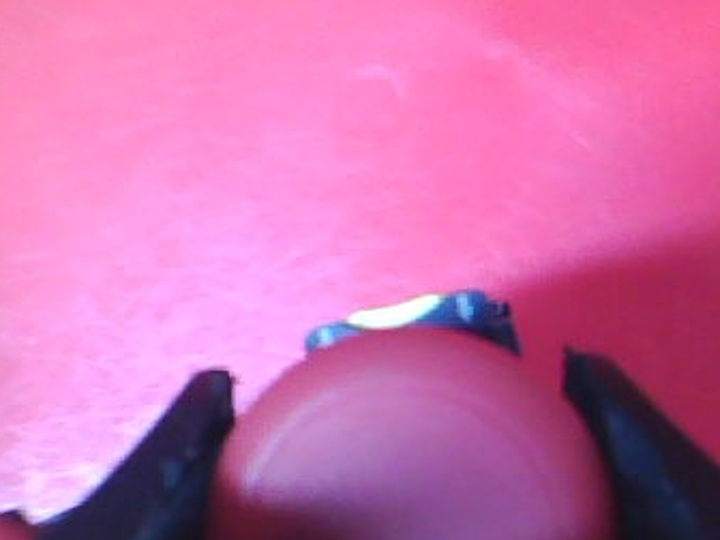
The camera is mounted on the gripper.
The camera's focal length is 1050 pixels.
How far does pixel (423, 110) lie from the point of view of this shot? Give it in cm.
21 cm

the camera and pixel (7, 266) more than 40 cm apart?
No

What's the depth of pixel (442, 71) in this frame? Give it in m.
0.21 m

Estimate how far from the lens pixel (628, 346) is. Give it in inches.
8 in

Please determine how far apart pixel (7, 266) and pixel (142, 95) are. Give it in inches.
2 in

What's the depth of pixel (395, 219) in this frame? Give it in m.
0.21 m

